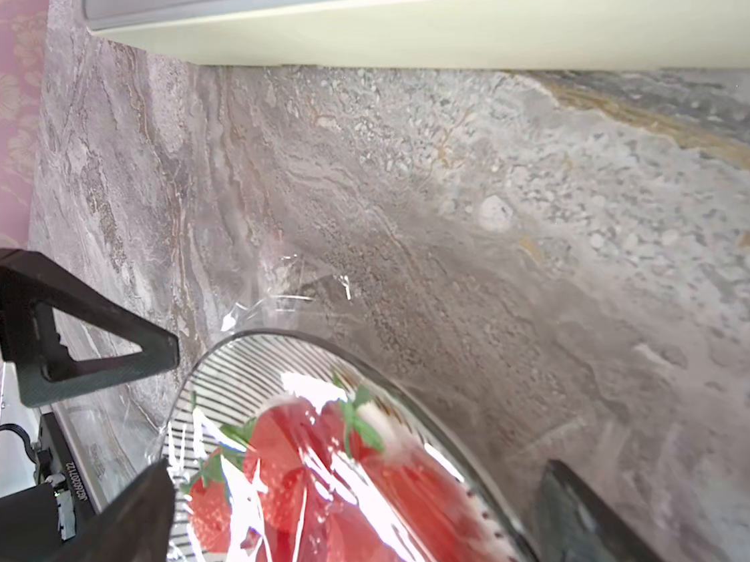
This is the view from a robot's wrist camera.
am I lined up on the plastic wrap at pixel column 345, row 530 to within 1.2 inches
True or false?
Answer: false
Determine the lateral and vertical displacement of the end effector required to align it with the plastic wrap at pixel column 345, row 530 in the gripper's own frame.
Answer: 0.1 inches left, then 1.6 inches down
